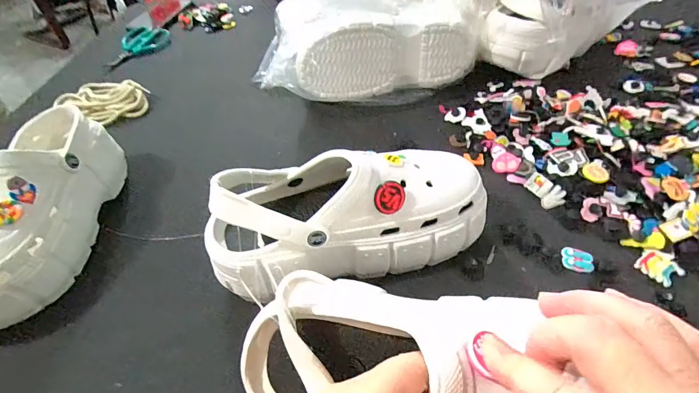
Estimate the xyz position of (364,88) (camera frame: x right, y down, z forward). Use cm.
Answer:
(2.2, -15.8, 56.6)

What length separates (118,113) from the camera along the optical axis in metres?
0.576

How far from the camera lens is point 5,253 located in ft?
1.060

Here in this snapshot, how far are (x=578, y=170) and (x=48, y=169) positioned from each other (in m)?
0.539

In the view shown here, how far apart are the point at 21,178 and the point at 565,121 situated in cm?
57.8

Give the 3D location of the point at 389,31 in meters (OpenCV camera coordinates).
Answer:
(0.054, -0.222, 0.520)

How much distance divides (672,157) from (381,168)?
0.350m

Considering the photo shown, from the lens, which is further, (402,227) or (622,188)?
(622,188)

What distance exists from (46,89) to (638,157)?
92.5 cm

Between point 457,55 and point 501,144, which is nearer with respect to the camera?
point 501,144

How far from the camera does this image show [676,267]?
0.348 metres

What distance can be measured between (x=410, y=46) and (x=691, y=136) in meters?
0.344

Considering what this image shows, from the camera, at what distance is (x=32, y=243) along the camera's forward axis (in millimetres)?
345

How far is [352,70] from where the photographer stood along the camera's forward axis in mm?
550

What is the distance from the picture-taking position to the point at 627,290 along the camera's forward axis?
0.341 metres

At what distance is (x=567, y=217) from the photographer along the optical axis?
40.0cm

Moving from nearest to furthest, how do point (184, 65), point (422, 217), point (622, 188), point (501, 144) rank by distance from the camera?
point (422, 217), point (622, 188), point (501, 144), point (184, 65)

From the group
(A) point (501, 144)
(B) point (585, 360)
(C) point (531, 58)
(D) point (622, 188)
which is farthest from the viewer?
(C) point (531, 58)

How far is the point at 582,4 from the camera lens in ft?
1.836

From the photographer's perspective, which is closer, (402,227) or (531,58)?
(402,227)

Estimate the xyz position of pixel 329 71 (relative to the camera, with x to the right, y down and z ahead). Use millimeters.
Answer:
(-28, -177, 547)

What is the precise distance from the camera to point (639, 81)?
55.5 cm

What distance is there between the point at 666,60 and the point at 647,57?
25 millimetres
